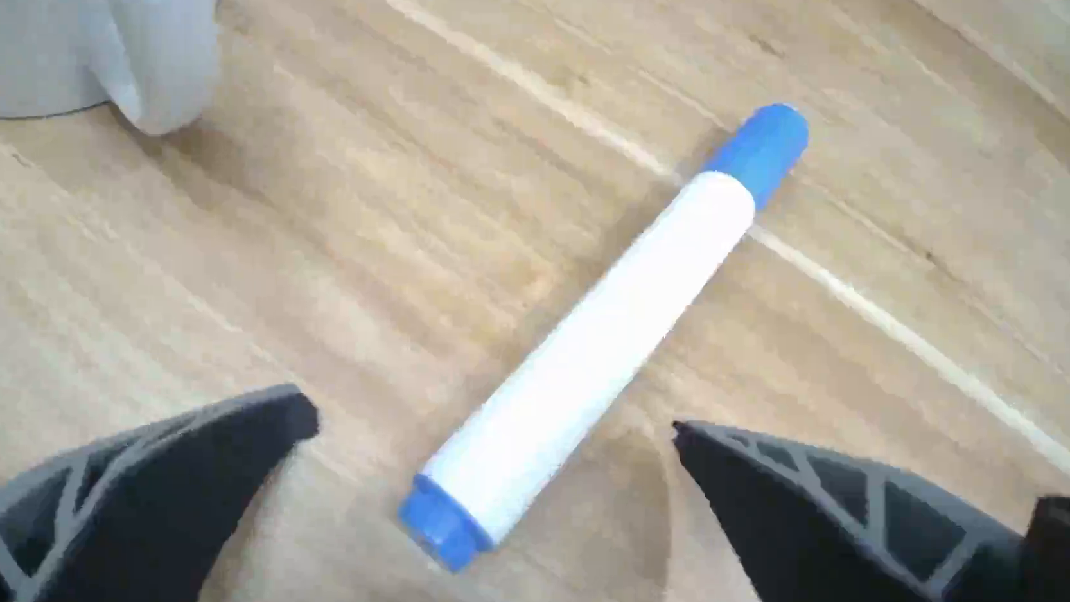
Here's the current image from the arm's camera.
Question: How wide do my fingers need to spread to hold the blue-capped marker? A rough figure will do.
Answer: about 17 millimetres

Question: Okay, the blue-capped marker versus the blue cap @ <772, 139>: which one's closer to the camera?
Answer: the blue-capped marker

